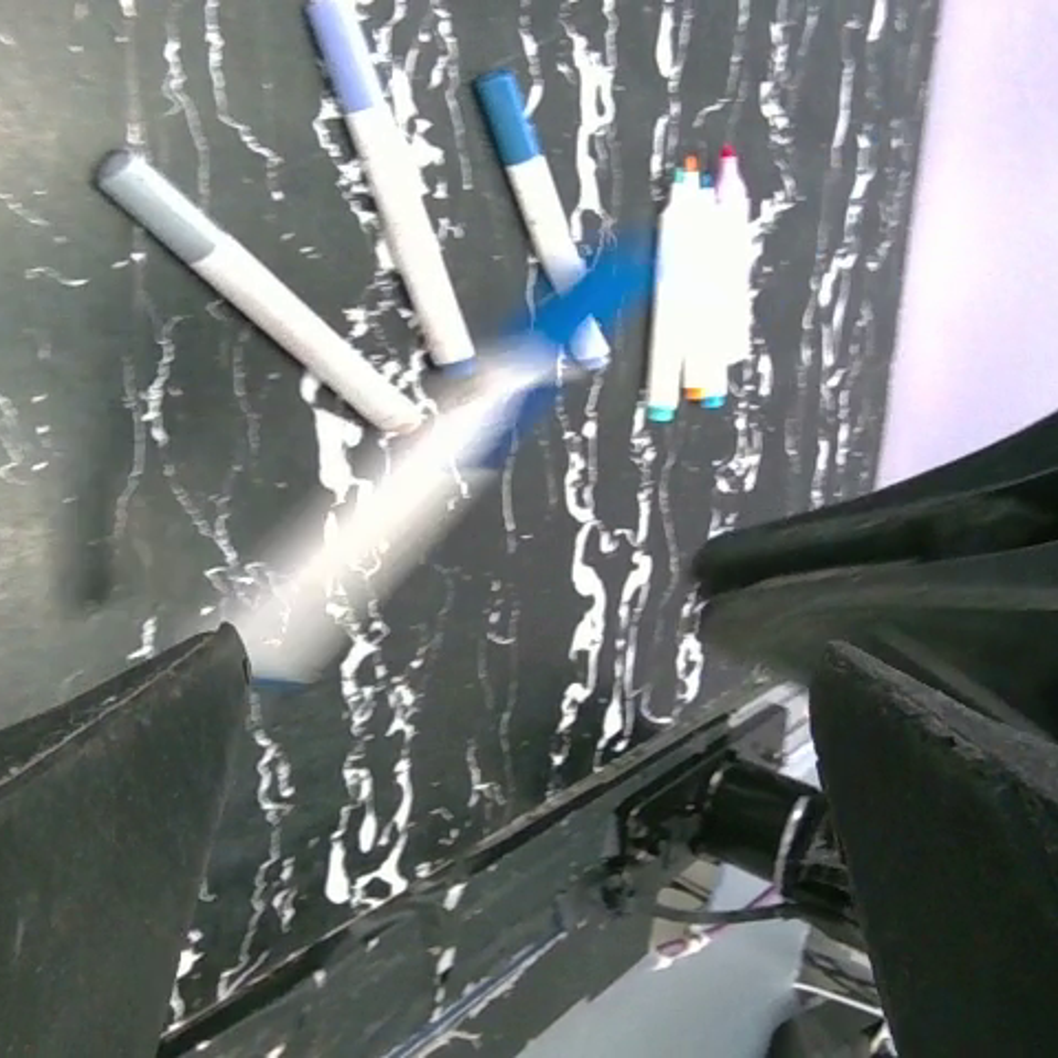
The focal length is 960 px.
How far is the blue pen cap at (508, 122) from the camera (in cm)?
31.3
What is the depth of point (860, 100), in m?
0.569
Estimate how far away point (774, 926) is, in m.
0.752
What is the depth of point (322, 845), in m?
0.339
